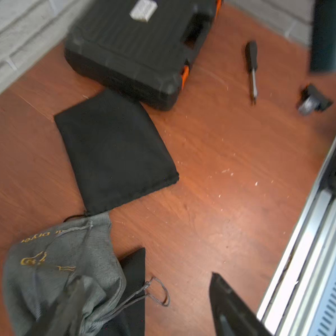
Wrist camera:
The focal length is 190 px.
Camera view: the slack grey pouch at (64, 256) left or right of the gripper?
Left
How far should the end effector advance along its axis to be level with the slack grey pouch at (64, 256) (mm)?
138 mm
